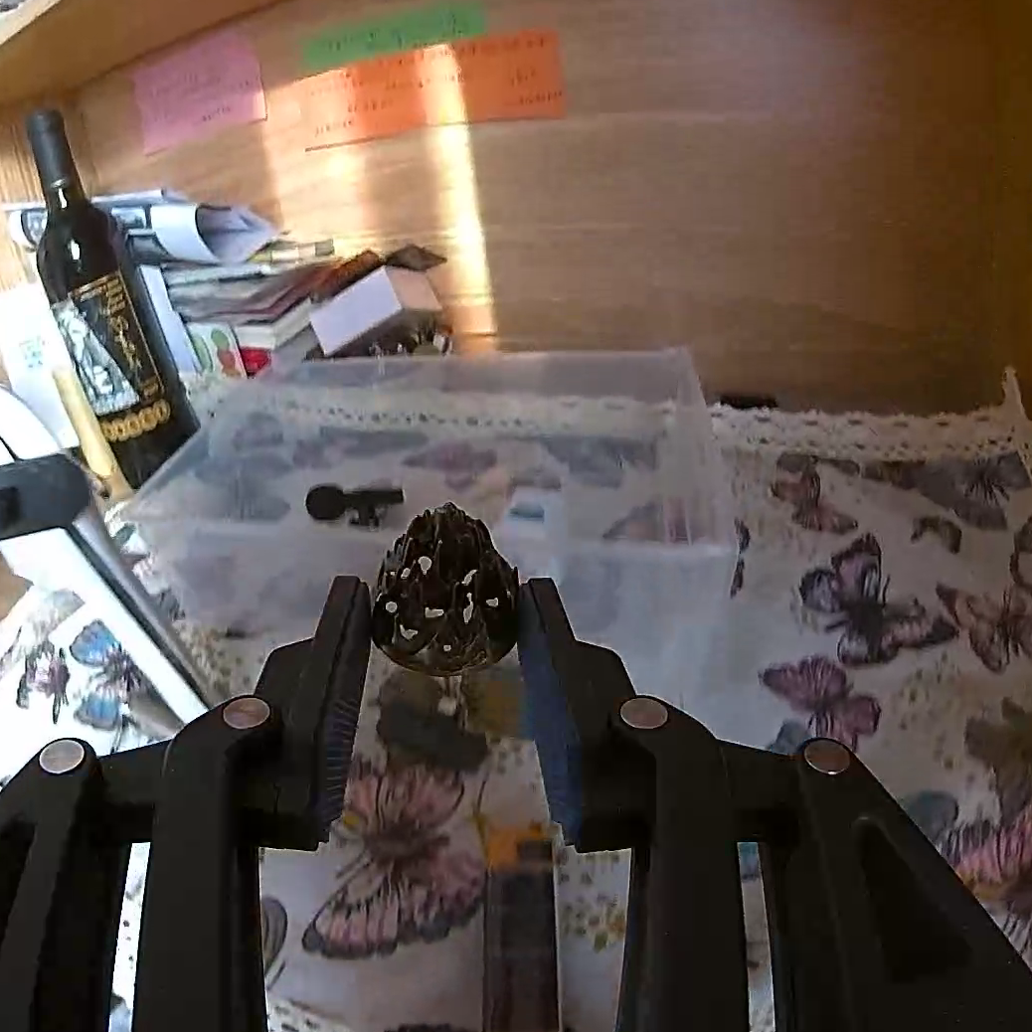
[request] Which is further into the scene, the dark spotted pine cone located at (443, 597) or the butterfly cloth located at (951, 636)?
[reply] butterfly cloth
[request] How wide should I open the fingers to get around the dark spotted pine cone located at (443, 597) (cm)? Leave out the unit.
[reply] 3
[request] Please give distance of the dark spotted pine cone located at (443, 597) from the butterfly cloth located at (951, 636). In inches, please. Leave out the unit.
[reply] 10
